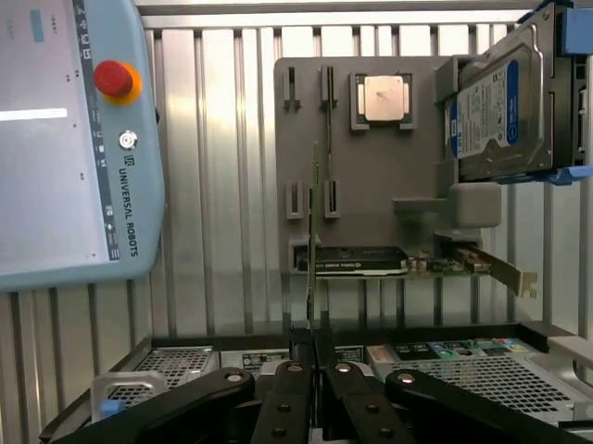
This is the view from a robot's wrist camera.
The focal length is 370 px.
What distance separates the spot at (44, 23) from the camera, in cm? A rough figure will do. Around 32 cm.
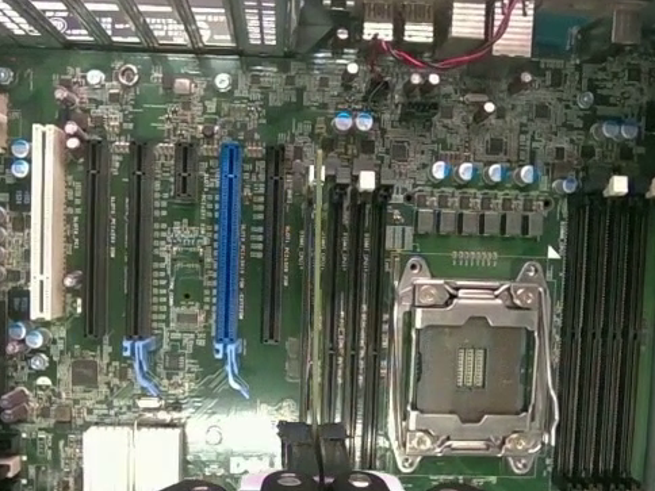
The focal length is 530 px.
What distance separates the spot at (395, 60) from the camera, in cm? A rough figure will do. Around 25 cm.
